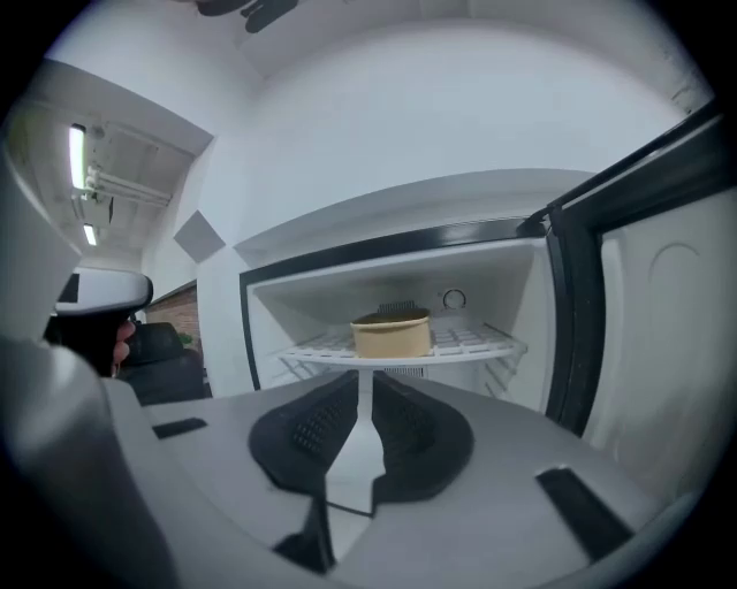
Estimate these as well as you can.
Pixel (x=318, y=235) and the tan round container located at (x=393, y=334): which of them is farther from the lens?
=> pixel (x=318, y=235)
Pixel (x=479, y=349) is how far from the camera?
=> approximately 0.187 meters
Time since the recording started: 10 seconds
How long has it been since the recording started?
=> 10 seconds
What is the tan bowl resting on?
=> It is resting on a white rack.
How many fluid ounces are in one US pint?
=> There are 16 US fluid ounces in one US pint.
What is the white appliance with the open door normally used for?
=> Keeping food cold
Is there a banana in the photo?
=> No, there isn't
